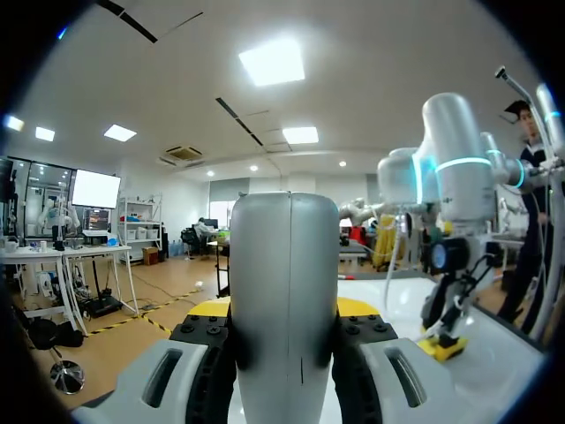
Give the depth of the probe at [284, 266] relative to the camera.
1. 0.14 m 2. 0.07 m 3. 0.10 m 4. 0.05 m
2. 0.07 m
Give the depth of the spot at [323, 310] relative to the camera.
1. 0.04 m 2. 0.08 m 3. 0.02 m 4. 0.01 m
2. 0.08 m
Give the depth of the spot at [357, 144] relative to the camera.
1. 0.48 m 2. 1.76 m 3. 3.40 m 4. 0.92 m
3. 3.40 m
